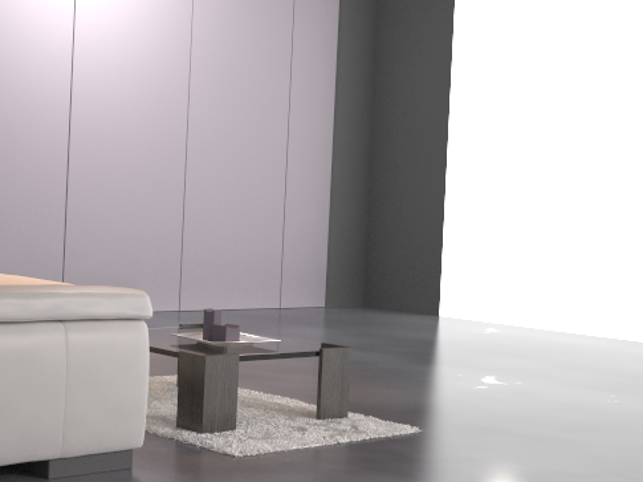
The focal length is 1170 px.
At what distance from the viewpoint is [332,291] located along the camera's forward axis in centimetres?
988

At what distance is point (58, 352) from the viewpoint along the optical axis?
3.28 metres

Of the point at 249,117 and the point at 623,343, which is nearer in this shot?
the point at 623,343

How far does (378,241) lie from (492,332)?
6.47ft

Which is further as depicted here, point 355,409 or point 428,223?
point 428,223

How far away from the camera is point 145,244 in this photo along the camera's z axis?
8545 mm

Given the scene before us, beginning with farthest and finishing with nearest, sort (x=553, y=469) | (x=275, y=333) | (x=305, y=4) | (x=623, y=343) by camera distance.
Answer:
(x=305, y=4) > (x=623, y=343) > (x=275, y=333) > (x=553, y=469)

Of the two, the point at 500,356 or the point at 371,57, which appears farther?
the point at 371,57

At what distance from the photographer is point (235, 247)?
9.12 metres

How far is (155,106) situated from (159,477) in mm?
5452

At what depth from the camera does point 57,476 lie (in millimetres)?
3333

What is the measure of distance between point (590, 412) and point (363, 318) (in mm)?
4091

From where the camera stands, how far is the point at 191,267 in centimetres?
884

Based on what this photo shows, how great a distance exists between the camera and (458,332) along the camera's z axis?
8.19 m

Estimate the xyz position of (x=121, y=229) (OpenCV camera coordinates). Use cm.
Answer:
(-143, -9, 839)

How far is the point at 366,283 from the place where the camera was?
10127 mm

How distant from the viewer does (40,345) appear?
3.24 m

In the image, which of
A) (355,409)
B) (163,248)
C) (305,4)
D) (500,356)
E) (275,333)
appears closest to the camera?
(355,409)

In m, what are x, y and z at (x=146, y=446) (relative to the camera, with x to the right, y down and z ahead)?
(-0.57, 0.67, 3.83)

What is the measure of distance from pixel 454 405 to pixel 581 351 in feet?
8.59

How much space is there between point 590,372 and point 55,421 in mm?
3758

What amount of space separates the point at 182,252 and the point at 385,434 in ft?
15.7

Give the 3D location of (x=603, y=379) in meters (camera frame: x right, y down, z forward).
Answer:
(1.46, 0.71, 6.08)
